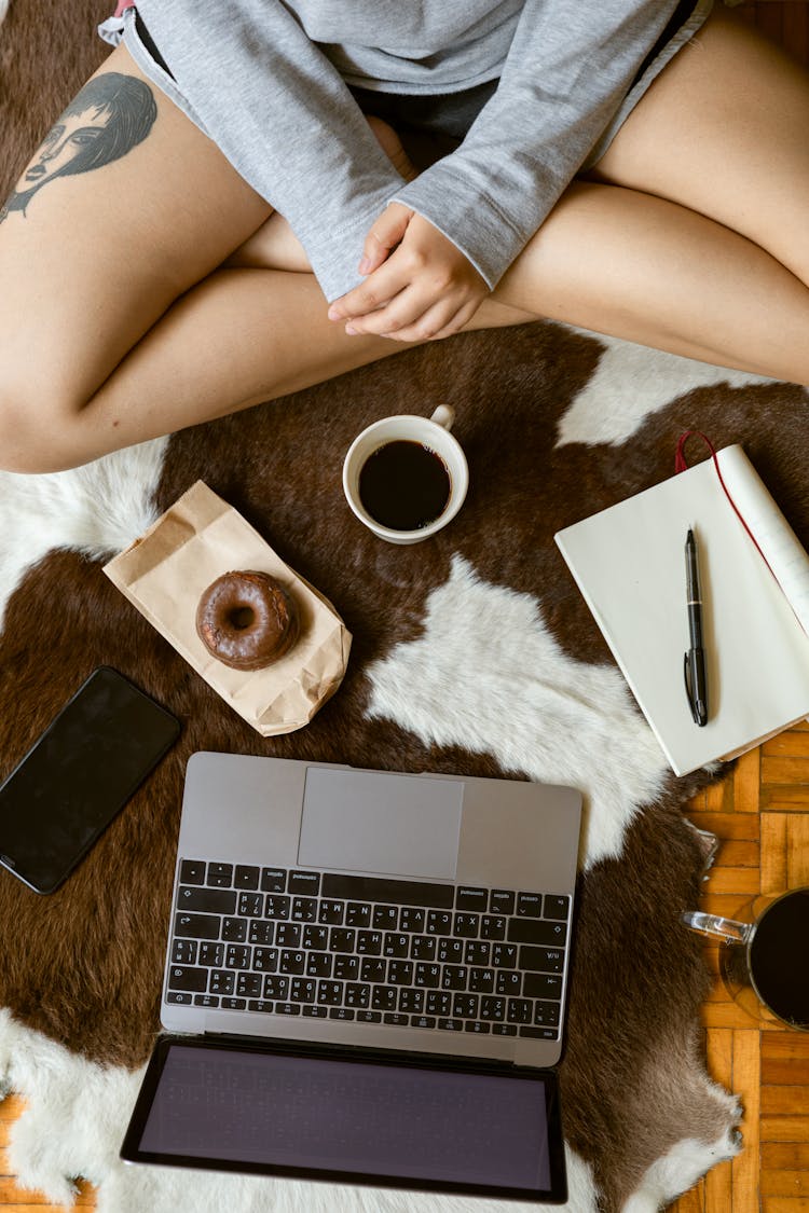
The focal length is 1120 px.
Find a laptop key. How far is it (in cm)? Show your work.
Position in the image: (387, 891)
Edges: (323, 884), (452, 896)
Apparent span = √((452 - 323)² + (896 - 884)²) = 130 px
True span ≈ 9.7 cm
Depth = focal length · true span / apparent span = 1120 · 9.7 / 130 = 83.6 cm
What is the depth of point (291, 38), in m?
0.744
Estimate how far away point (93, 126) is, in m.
0.779
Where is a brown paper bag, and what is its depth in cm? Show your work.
Position in the image: (182, 584)
Edges: (153, 524), (320, 704)
Apparent span = √((320 - 153)² + (704 - 524)²) = 246 px
True span ≈ 18.8 cm
Depth = focal length · true span / apparent span = 1120 · 18.8 / 246 = 85.6 cm
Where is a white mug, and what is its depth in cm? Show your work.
Position in the image: (422, 438)
Edges: (373, 533), (444, 404)
Apparent span = √((444 - 373)² + (533 - 404)²) = 147 px
True span ≈ 10.6 cm
Depth = focal length · true span / apparent span = 1120 · 10.6 / 147 = 80.8 cm
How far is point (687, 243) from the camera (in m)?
0.755
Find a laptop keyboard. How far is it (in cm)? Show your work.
Position in the image: (369, 950)
Edges: (173, 932), (562, 968)
Apparent span = √((562 - 173)² + (968 - 932)²) = 391 px
True span ≈ 29.1 cm
Depth = focal length · true span / apparent span = 1120 · 29.1 / 391 = 83.4 cm
